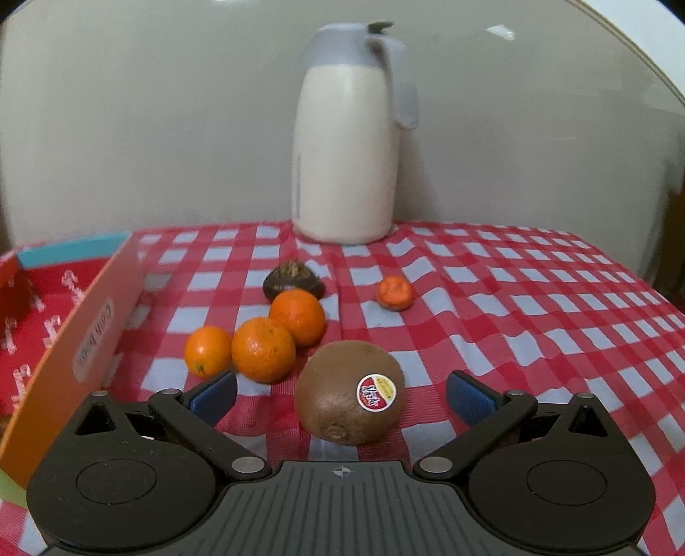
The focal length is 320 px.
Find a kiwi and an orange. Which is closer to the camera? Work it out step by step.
Kiwi: at (350, 388), depth: about 13.3 cm
Orange: at (262, 344), depth: about 16.9 cm
Depths: 13.3 < 16.9
Closer: kiwi
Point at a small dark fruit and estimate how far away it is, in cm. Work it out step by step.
Pixel: (293, 275)
Opposite edges: (263, 282), (319, 278)
Apparent size = sqrt((319 - 263)^2 + (282 - 278)^2) = 56 px
True size: about 4.4 cm
Depth = focal length * true size / apparent size = 320 * 4.4 / 56 = 25.1 cm
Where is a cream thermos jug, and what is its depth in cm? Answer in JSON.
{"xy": [358, 97], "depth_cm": 27.6}
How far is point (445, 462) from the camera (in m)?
0.061
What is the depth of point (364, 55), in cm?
25.8
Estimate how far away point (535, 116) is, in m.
0.418
